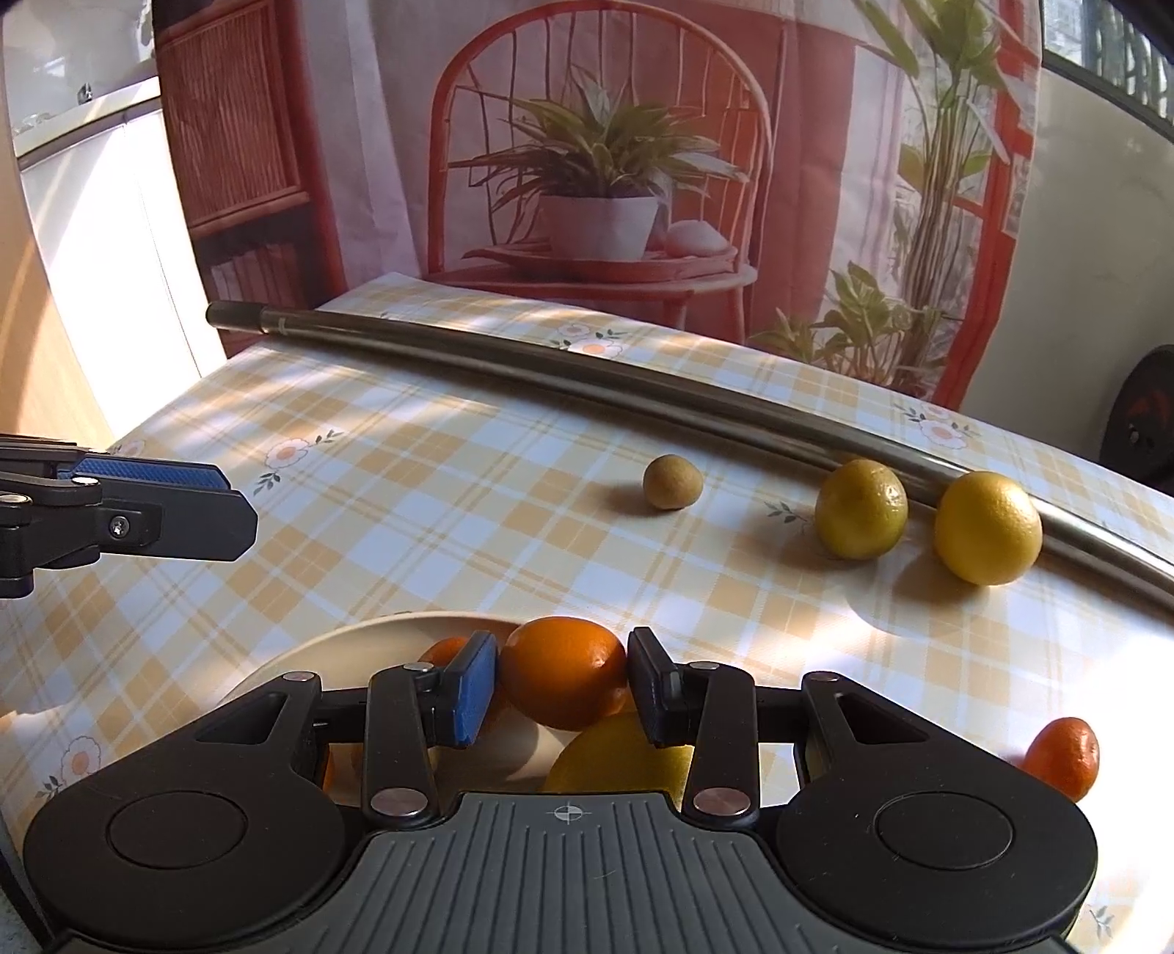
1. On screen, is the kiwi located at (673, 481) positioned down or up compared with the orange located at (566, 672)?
Up.
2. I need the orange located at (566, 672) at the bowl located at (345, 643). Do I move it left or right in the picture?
Left.
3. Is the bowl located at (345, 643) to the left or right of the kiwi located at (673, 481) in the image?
Left.
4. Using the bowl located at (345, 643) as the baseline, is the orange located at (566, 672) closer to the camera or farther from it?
Closer.
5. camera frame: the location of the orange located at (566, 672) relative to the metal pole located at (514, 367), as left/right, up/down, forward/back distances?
Right: 1.3 inches, down: 5.3 inches, back: 8.6 inches.
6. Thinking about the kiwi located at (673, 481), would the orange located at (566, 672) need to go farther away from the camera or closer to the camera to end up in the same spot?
Farther.
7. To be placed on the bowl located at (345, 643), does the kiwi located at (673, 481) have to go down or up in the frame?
Down.
